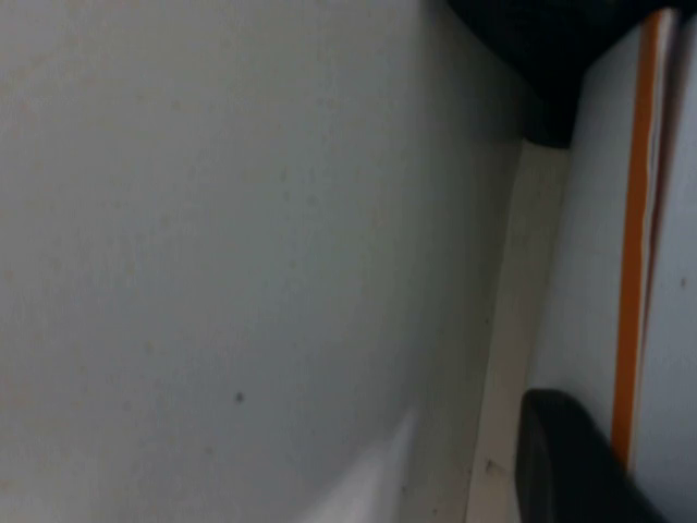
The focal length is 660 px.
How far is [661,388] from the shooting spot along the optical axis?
96mm

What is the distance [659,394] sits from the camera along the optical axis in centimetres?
9.6

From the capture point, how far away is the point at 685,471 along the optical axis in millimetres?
95

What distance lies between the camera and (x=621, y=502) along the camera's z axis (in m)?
0.076

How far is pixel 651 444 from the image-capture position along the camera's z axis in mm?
96

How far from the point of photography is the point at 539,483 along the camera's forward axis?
0.097 meters

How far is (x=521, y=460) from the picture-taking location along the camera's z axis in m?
0.112

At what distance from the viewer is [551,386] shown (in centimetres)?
12.2

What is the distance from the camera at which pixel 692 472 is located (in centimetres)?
9.5
